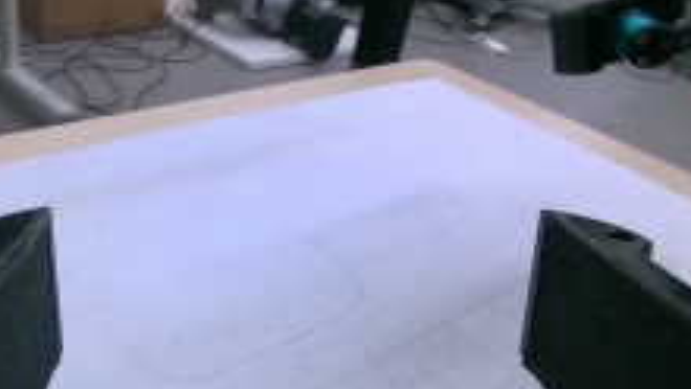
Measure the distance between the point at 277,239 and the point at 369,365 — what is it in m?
0.111

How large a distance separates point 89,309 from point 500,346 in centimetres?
22.1

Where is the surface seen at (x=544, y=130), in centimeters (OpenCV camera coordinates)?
(18.0, -5.9, 67.4)

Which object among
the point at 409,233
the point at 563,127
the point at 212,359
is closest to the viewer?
the point at 212,359

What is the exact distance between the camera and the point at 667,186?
0.617m

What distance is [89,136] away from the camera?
48.9cm

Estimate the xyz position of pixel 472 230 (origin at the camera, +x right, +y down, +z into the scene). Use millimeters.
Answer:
(84, 25, 486)

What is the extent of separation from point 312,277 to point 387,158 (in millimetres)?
181

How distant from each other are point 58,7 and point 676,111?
2361 mm

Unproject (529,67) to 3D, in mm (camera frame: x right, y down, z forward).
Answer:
(748, -529, 3049)

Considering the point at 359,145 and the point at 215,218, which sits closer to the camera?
the point at 215,218

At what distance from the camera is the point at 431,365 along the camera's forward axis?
1.176 feet

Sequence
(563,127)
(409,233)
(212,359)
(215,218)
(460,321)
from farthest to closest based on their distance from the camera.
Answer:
1. (563,127)
2. (409,233)
3. (215,218)
4. (460,321)
5. (212,359)

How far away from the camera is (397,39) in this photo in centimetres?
159.0

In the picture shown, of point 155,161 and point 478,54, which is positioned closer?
point 155,161

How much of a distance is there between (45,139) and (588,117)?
2.451m

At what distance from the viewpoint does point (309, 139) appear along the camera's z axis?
1.826 feet

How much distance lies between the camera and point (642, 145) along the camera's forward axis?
8.268 ft

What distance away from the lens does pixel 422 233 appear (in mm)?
469

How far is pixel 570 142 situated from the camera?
2.166ft

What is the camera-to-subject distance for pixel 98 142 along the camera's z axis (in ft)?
1.588

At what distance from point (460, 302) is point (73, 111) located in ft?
5.301

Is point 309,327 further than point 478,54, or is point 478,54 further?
point 478,54
